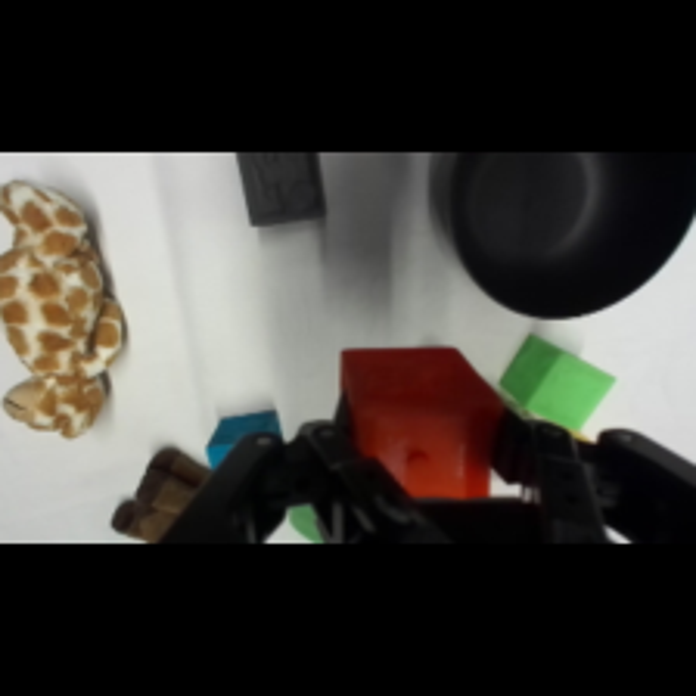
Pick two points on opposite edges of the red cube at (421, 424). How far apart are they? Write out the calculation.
True span ≈ 4.9 cm
Edge pixels: (352, 424), (495, 424)
Span in pixels = 495 - 352 = 143 px
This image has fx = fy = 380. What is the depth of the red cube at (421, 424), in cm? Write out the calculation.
Distance = focal length * true span / span in pixels = 380 * 4.9 / 143 = 13.0 cm
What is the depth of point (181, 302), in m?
0.327
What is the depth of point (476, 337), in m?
0.348
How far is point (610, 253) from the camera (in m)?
0.303
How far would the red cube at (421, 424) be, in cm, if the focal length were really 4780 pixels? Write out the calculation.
Distance = focal length * true span / span in pixels = 4780 * 4.9 / 143 = 163.8 cm
